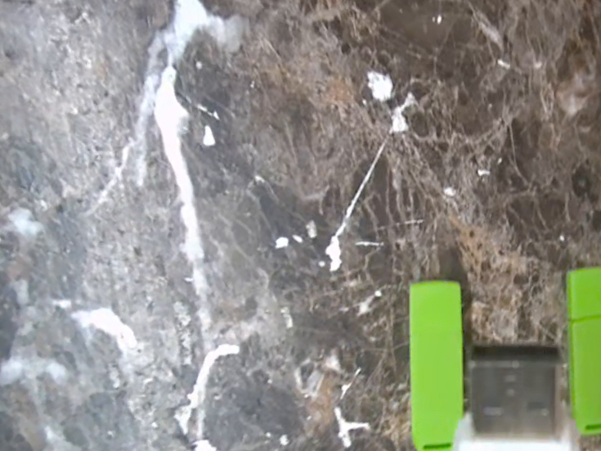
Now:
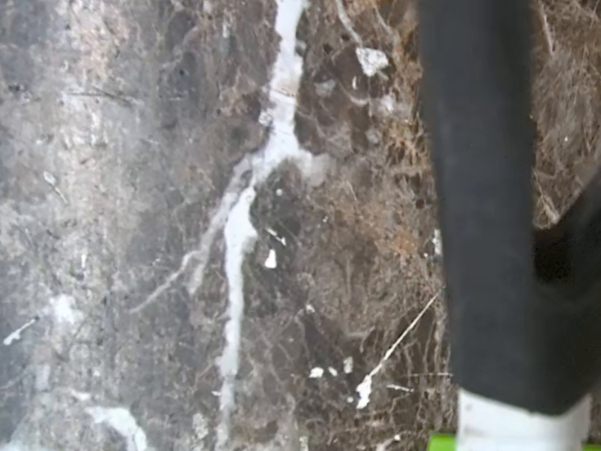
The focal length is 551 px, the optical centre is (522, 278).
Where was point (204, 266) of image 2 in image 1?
[144, 156]
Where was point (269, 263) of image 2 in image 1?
[207, 140]
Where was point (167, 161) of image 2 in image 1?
[80, 56]
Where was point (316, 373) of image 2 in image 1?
[281, 243]
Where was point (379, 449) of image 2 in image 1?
[363, 308]
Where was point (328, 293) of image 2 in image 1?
[273, 160]
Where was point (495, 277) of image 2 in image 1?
moved
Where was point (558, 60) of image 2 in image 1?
out of view
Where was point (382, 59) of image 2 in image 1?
out of view
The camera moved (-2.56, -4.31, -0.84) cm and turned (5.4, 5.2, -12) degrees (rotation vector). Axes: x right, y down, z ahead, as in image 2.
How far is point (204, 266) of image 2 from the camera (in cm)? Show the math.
Same point in image 1: (144, 156)
Lens distortion: small, but non-square pixels can throw off triangulation
Depth ~ 17.8 cm
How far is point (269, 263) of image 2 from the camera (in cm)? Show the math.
Same point in image 1: (207, 140)
Lens distortion: small, but non-square pixels can throw off triangulation
Depth ~ 18.3 cm
